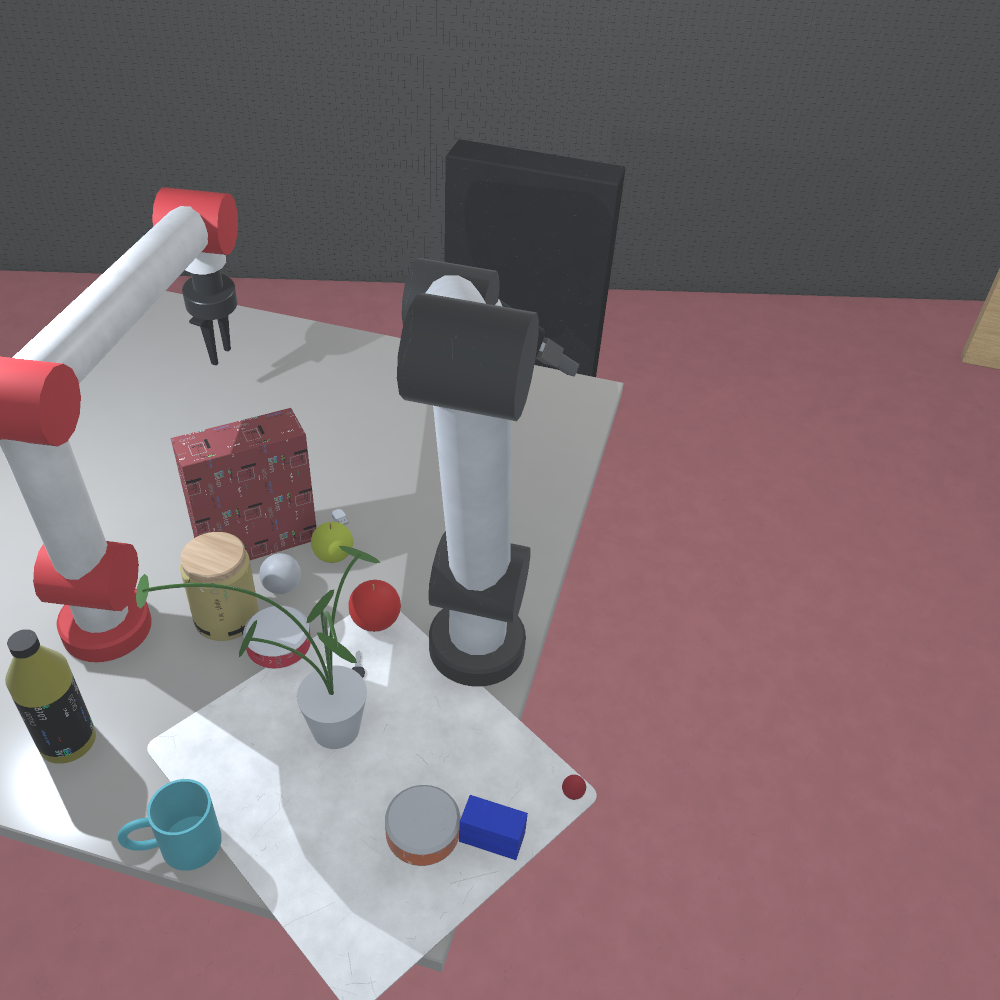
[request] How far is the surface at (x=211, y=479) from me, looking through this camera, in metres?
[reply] Roughly 1.298 m
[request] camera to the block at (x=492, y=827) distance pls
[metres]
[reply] Roughly 1.089 m
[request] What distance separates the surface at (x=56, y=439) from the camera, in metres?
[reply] Roughly 1.037 m
